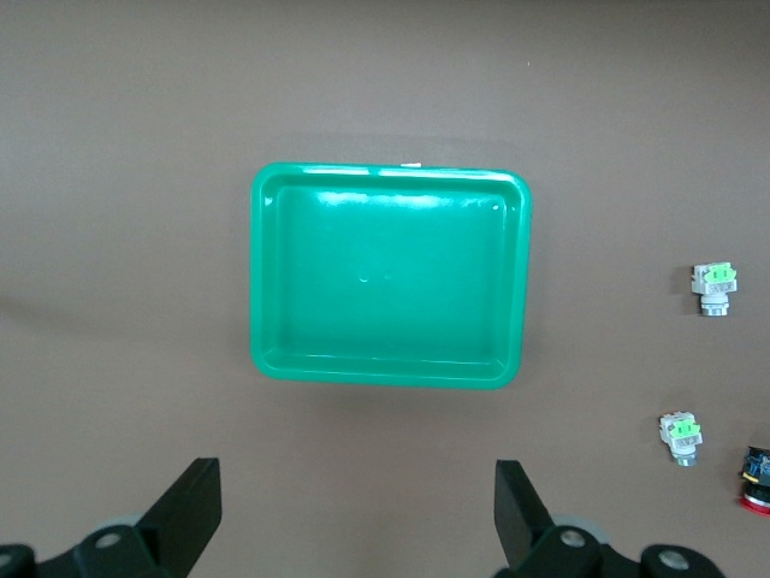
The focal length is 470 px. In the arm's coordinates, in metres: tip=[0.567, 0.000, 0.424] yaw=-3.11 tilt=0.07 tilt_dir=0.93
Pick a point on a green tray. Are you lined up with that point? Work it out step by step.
Green tray: at (389, 176)
Going straight down, the gripper lands at: (395, 294)
Error right in the picture ≈ -0.004 m
Error up in the picture ≈ 0.144 m
Picture right, in the arm's axes = (cos(yaw), sin(yaw)) = (cos(-3.11), sin(-3.11)) = (-1.000, -0.032)
Picture up, in the arm's axes = (-sin(yaw), cos(yaw)) = (0.032, -1.000)
Move = error right × picture right + error up × picture up = -0.004 × (-1.000, -0.032) + 0.144 × (0.032, -1.000) = (0.009, -0.144) m
Goal = tip + move = (0.567, 0.000) + (0.009, -0.144) = (0.576, -0.144) m
Length of the move = √(0.009² + (-0.144)²) = 0.144 m
Lined up (within 0.02 m)? 0.144 ≥ 0.02, so no
